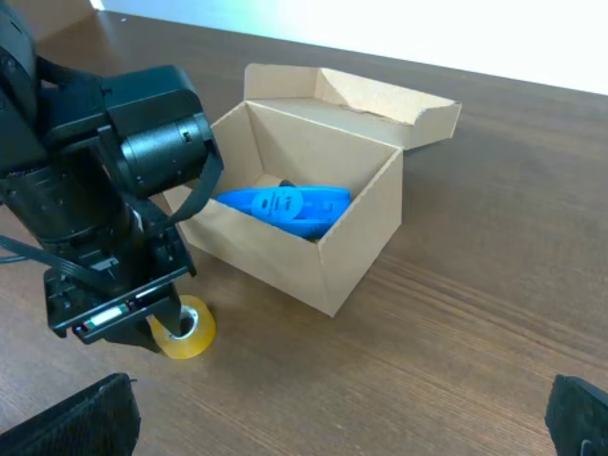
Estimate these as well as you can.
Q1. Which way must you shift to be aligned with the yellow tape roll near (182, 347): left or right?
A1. left

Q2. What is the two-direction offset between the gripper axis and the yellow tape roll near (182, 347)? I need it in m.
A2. left: 0.144 / down: 0.172

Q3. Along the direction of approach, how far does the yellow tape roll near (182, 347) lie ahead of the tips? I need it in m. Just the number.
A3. 0.229

